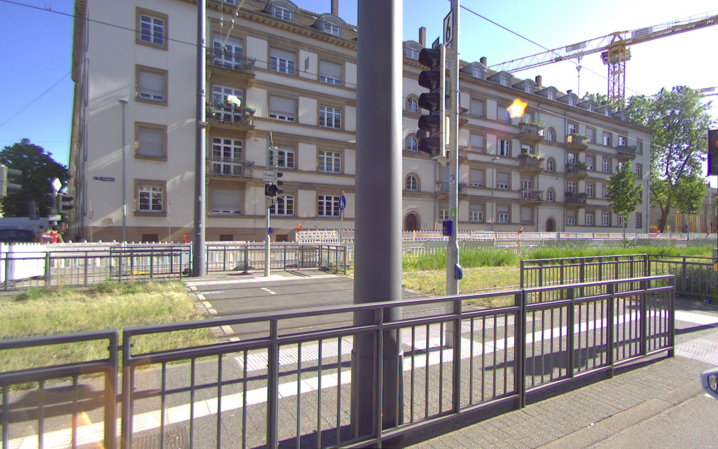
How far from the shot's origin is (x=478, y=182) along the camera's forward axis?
117 ft

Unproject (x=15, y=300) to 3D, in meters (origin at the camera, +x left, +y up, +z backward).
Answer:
(6.90, -1.40, -7.33)

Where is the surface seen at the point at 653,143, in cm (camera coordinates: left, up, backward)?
(-4210, 1163, -5309)

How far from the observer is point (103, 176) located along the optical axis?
20.3 m

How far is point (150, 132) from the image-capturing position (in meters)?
21.6

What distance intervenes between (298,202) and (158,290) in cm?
1760

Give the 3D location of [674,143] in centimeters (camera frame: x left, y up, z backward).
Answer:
(-4314, 1112, -5086)

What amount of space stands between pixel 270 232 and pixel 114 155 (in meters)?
9.68

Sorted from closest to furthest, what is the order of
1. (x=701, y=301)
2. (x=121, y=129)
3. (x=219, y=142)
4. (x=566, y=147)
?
1. (x=701, y=301)
2. (x=121, y=129)
3. (x=219, y=142)
4. (x=566, y=147)

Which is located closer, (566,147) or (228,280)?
(228,280)

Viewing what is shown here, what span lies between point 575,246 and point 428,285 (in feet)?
48.7

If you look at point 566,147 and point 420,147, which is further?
point 566,147

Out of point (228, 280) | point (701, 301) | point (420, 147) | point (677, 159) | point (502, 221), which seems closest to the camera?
point (420, 147)

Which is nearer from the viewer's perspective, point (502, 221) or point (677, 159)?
point (502, 221)

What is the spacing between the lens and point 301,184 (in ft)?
85.5

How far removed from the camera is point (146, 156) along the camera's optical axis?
21.3 metres

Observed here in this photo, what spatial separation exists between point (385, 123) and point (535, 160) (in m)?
40.1

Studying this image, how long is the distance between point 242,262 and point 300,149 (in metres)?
14.6

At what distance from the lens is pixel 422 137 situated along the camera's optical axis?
14.9 ft

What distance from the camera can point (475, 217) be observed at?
3487cm

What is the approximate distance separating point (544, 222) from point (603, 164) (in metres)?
13.7

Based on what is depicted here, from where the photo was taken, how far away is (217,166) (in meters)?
22.5

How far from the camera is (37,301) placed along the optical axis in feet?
23.7
